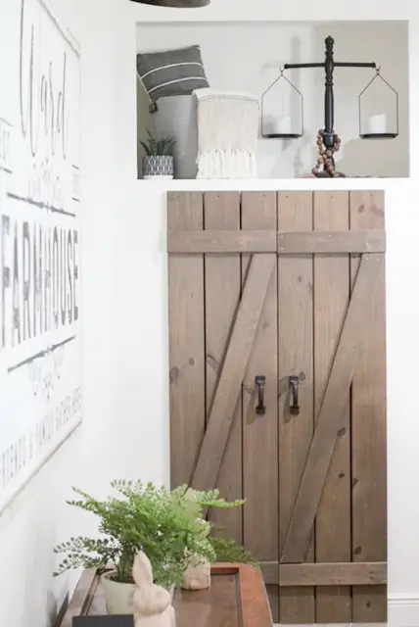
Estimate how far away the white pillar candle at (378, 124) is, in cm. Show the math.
Edge pixels: (377, 114), (377, 134)
Physical span ≈ 8.3 cm
Apparent span = 134 - 114 = 20 px
Focal length ≈ 970 px
Distance from the camera = focal length · physical span / apparent span = 970 · 8.3 / 20 = 402.6 cm
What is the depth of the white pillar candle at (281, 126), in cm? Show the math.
Edge pixels: (282, 116), (282, 134)
Physical span ≈ 7.5 cm
Apparent span = 134 - 116 = 18 px
Distance from the camera = focal length · physical span / apparent span = 970 · 7.5 / 18 = 404.2 cm
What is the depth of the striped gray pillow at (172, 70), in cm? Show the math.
Edge pixels: (139, 78), (204, 65)
Physical span ≈ 27.1 cm
Apparent span = √((204 - 139)² + (78 - 65)²) = 66 px
Distance from the camera = focal length · physical span / apparent span = 970 · 27.1 / 66 = 398.3 cm
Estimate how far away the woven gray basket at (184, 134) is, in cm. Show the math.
Edge pixels: (177, 96), (176, 178)
Physical span ≈ 33.9 cm
Apparent span = √((177 - 176)² + (178 - 96)²) = 82 px
Distance from the camera = focal length · physical span / apparent span = 970 · 33.9 / 82 = 401.0 cm
